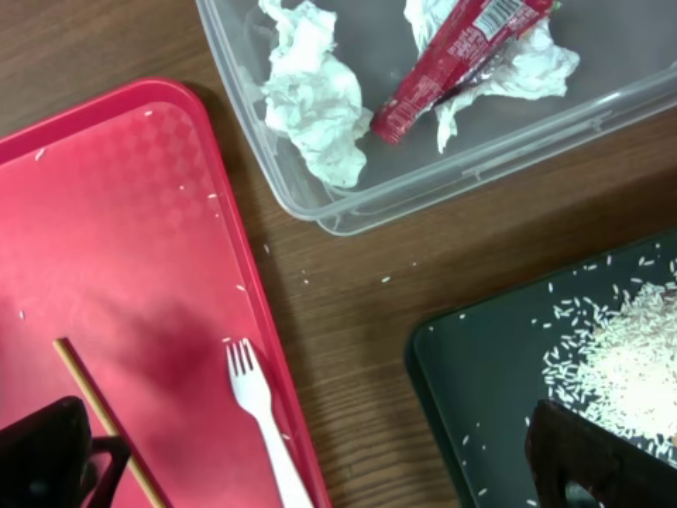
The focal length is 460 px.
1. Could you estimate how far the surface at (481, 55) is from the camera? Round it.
The camera is 12 in from the surface at (481, 55).
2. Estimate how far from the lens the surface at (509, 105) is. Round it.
About 13 in.
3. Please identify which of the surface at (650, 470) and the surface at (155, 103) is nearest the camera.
Going with the surface at (650, 470).
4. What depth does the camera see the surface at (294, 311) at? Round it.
Approximately 13 in.
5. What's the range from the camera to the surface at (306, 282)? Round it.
Estimated at 13 in.
